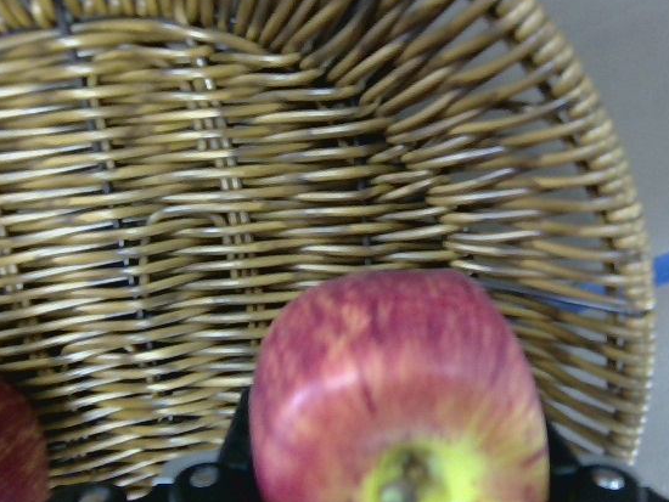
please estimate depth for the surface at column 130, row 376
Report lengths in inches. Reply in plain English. In this image, the depth of the surface at column 130, row 376 is roughly 7 inches.
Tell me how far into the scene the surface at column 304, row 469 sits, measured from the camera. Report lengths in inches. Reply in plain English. From the lens, the surface at column 304, row 469 is about 5 inches away.
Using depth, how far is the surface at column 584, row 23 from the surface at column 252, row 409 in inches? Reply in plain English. Straight-line distance, the surface at column 584, row 23 to the surface at column 252, row 409: 6 inches.
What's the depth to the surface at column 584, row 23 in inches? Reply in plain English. From the lens, the surface at column 584, row 23 is about 7 inches away.
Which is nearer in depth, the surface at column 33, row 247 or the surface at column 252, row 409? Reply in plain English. Comparing the surface at column 33, row 247 and the surface at column 252, row 409, the smaller distance from the camera belongs to the surface at column 252, row 409.
